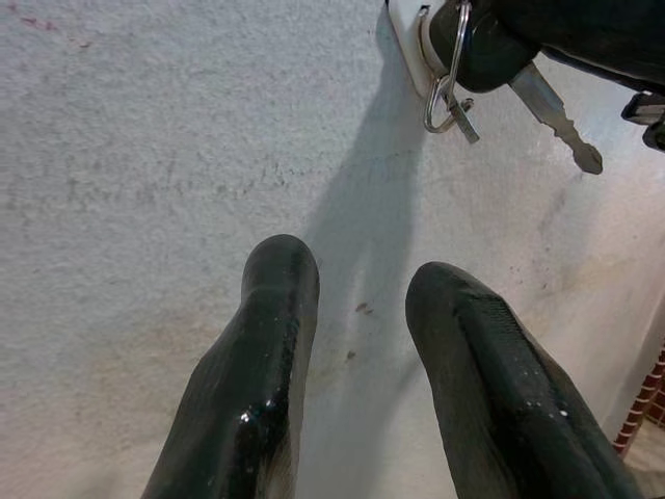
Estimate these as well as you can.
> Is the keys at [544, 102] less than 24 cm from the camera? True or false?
True
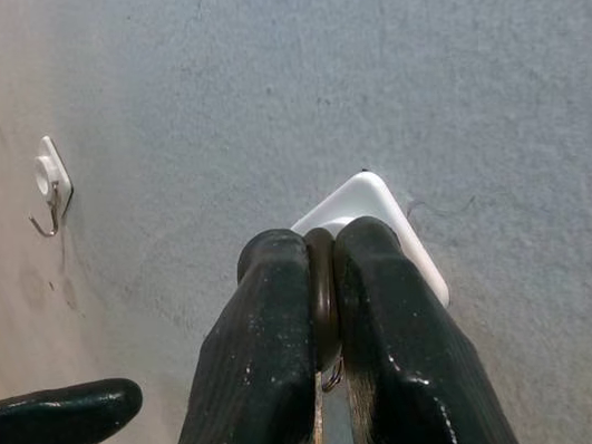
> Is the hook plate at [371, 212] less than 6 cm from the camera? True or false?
False
